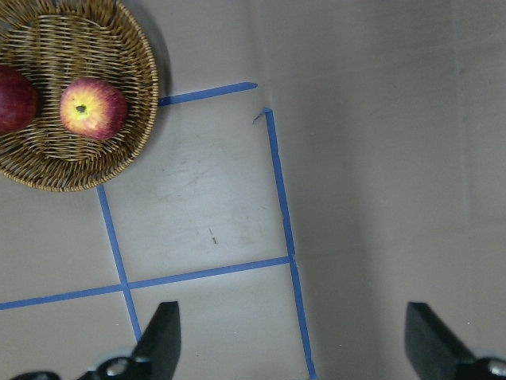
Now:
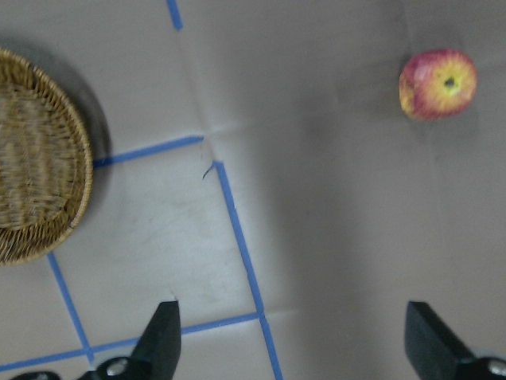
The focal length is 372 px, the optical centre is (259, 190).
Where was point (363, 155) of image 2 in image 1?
[401, 112]
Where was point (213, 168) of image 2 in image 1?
[263, 115]
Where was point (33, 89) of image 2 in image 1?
[107, 26]
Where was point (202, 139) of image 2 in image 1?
[256, 85]
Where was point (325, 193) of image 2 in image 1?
[364, 146]
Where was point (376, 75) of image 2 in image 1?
[418, 38]
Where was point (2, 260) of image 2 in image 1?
[60, 187]
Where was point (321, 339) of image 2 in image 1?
[347, 287]
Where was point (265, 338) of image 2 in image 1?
[295, 283]
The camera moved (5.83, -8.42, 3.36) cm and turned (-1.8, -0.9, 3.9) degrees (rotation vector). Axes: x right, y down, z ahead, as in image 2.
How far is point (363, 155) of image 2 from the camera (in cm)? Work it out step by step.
Same point in image 1: (401, 112)
Lens distortion: small
Without the rotation = (401, 112) rotated by (1.8, 0.9, -3.9) degrees = (403, 89)
Disparity in y = 89 - 155 = -66 px
Pixels from centre = 89 - 190 = -101 px
Depth = (focal length * move down - pixels from centre * move ahead) / disparity = (372 * (-8.42) - (-101) * 3.36) / (-66) = (-3132.24 - (-339.36)) / (-66) = -2792.88 / (-66) = 42.3 cm
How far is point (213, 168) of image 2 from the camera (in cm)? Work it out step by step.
Same point in image 1: (263, 115)
Lens distortion: small
Without the rotation = (263, 115) rotated by (1.8, 0.9, -3.9) degrees = (263, 102)
Disparity in y = 102 - 168 = -66 px
Pixels from centre = 102 - 190 = -88 px
Depth = (focal length * move down - pixels from centre * move ahead) / disparity = (372 * (-8.42) - (-88) * 3.36) / (-66) = (-3132.24 - (-295.68)) / (-66) = -2836.56 / (-66) = 43.0 cm
